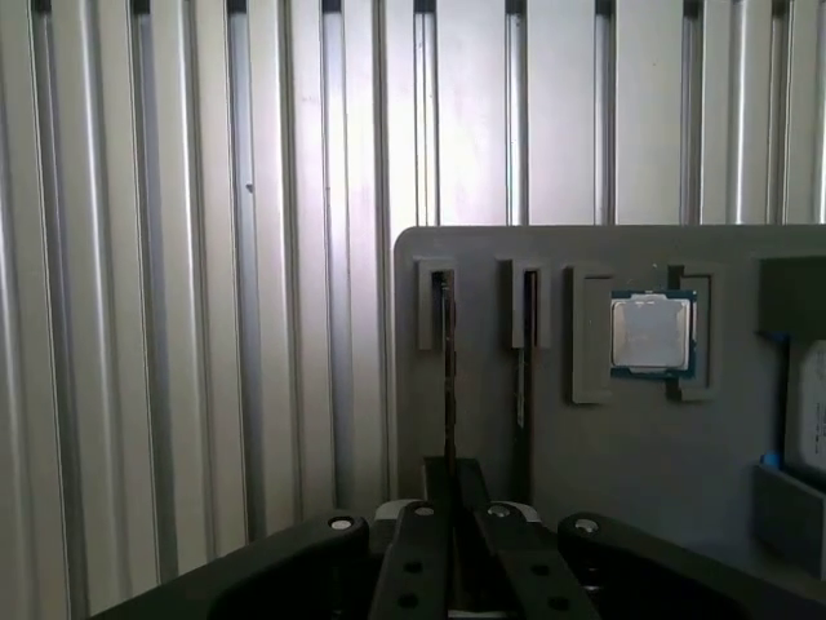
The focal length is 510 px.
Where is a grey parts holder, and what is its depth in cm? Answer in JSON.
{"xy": [654, 455], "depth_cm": 22.4}
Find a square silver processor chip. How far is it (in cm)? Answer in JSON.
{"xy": [652, 323], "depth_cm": 21.1}
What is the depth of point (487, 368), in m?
0.217
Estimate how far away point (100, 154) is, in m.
0.214
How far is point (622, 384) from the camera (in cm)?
22.1
